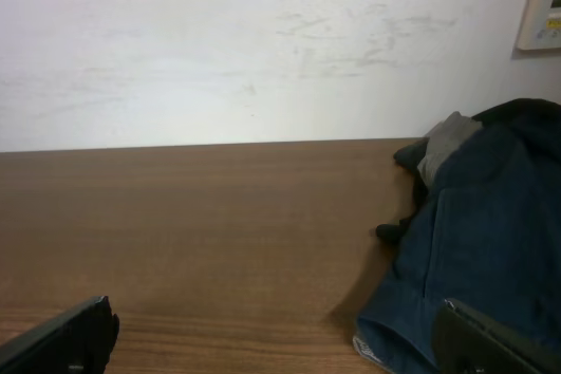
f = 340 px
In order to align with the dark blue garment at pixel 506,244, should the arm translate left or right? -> right
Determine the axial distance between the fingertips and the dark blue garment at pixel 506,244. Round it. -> 0.17m
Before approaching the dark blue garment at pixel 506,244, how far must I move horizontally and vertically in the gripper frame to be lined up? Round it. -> 0.20m to the right, 0.09m down
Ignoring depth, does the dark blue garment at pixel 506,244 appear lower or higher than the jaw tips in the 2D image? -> higher
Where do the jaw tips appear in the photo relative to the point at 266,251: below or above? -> below
